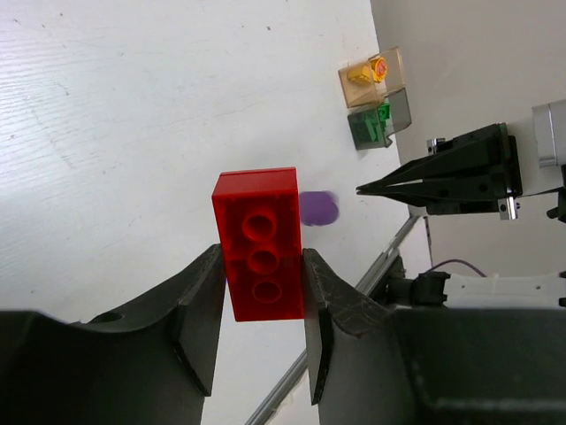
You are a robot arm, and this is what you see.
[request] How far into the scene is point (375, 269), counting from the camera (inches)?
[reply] 30
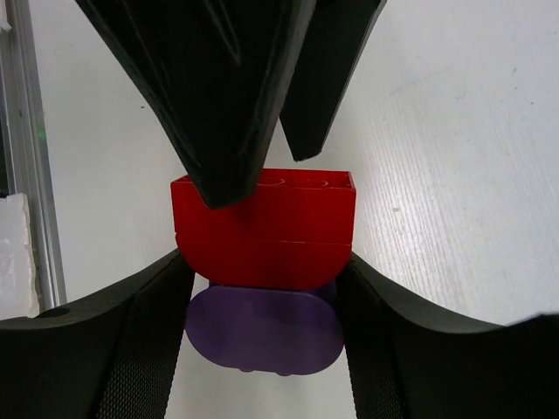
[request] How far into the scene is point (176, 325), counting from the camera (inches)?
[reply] 5
